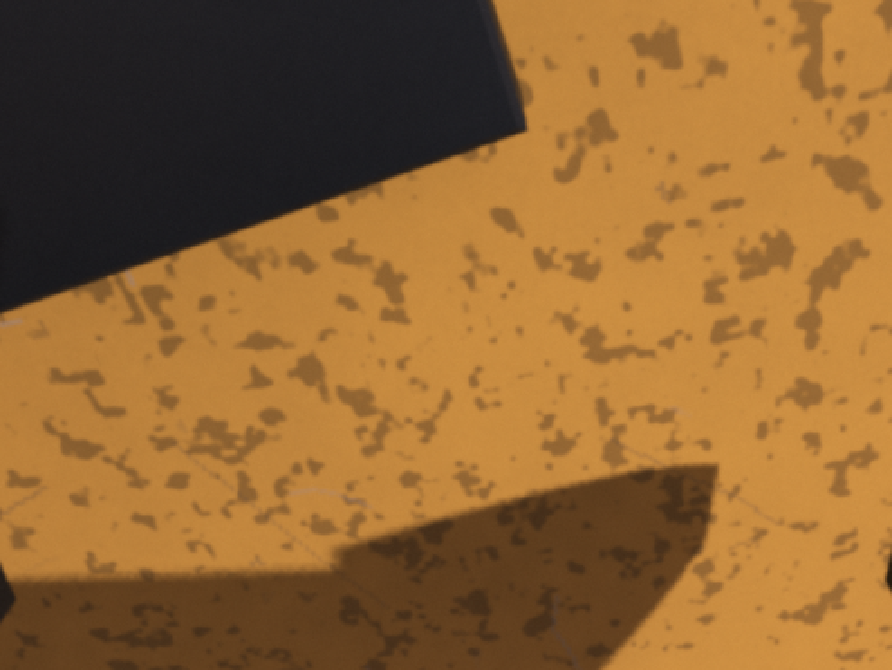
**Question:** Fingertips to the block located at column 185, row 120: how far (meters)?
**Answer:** Distance is 0.051m.

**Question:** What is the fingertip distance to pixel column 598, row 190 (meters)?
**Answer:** That's about 0.045m.

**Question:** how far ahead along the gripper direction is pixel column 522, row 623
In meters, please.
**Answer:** Around 0.023m forward.

